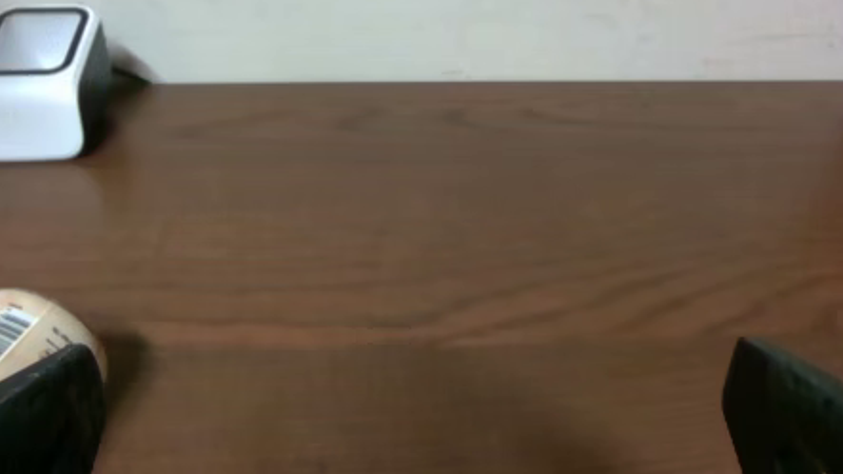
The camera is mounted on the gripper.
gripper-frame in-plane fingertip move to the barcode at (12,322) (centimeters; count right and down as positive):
(-15.3, 8.0)
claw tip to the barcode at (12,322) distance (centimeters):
21.0
